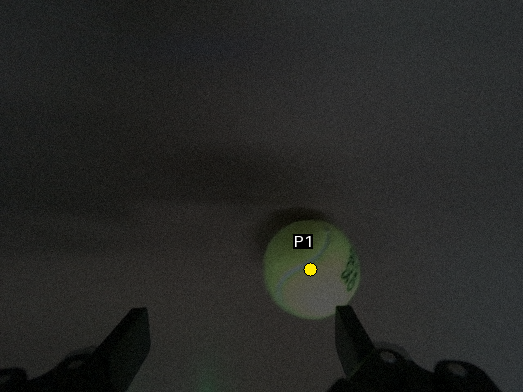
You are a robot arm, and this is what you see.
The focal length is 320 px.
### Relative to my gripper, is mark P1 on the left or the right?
right

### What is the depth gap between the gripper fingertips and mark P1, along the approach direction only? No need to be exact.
3cm

